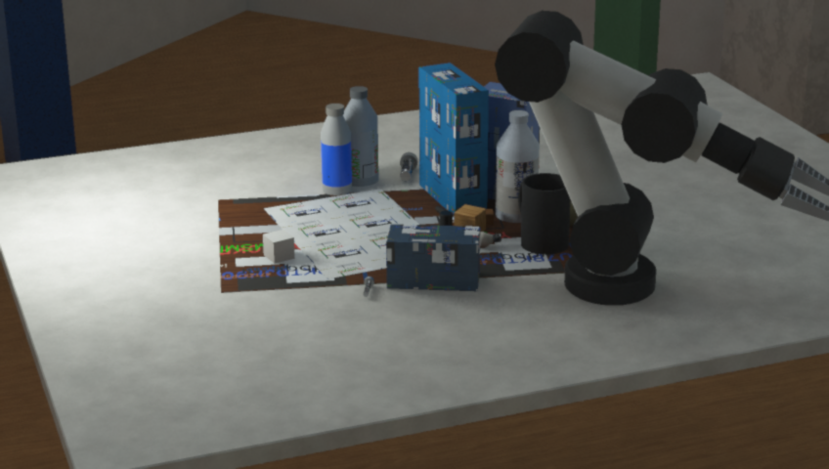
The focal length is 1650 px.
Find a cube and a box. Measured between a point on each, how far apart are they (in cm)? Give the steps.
Cube: at (470, 217), depth ≈ 262.0 cm
Box: at (453, 137), depth ≈ 265.9 cm
Difference across the image ≈ 13.3 cm
Depth difference = 265.9 − 262.0 = 3.9 cm
Straight-line distance = √(difference across the image² + depth difference²) = √(13.3² + 3.9²) = 13.9 cm
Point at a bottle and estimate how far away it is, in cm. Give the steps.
Pixel: (514, 165)
Edges: (516, 222), (519, 111)
Apparent span = √((519 − 516)² + (222 − 111)²) = 111 px
Real span ≈ 18.4 cm
Depth = focal length × real span ÷ apparent span = 1650 × 18.4 ÷ 111 = 273.5 cm
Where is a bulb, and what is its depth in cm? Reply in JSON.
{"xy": [489, 239], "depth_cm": 258.6}
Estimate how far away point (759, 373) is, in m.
3.78
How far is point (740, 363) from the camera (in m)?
2.29
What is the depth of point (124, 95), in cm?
557.1
